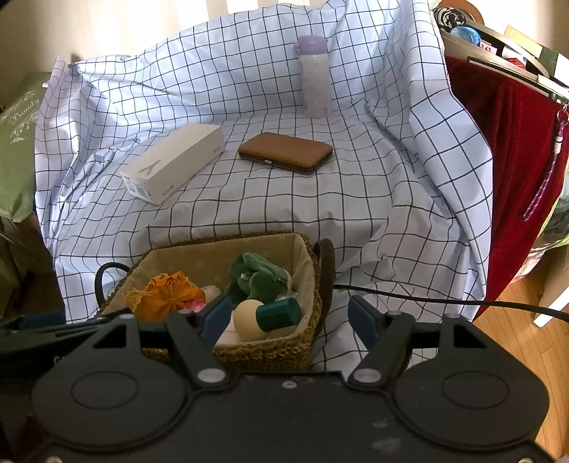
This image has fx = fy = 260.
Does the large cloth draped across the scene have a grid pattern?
Yes, it does.
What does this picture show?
A black gripper reaches toward a basket of assorted items on a white cloth with dark grid lines, with a white box, a brown wallet-like object and a lavender-capped container behind it.
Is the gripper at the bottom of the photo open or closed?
The gripper is open, with a gap between its two black jaws.
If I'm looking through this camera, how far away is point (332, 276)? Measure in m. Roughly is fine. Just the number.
0.23
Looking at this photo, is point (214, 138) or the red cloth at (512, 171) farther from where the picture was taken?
point (214, 138)
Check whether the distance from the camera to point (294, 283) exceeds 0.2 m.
Yes
